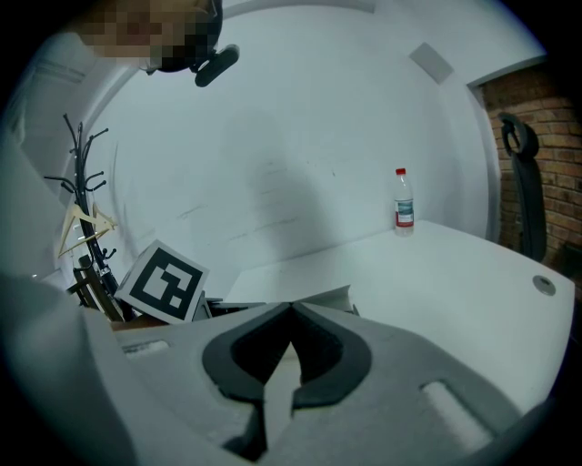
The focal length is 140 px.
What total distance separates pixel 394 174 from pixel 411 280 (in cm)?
41.9

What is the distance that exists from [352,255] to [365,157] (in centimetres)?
35.3

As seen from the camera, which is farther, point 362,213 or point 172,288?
point 362,213

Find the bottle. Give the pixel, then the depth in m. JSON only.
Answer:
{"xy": [402, 207], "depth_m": 0.374}

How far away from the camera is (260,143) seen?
1.376 ft

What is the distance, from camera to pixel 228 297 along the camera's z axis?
0.376m

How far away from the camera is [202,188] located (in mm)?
451

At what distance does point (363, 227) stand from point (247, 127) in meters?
0.560

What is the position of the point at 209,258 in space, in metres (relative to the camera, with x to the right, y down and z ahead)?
(-0.339, 0.110, 0.513)

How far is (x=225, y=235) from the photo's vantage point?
19.38 inches

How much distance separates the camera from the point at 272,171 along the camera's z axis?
0.444m

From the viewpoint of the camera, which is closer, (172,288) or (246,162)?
(172,288)

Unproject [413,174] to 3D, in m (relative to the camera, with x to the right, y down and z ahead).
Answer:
(0.512, -0.241, 0.442)

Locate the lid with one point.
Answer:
(314,298)

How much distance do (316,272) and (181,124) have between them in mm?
759

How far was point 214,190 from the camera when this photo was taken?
0.454m

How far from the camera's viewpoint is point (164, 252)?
0.098 m

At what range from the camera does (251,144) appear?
41.9 centimetres

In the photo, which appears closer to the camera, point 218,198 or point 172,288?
point 172,288
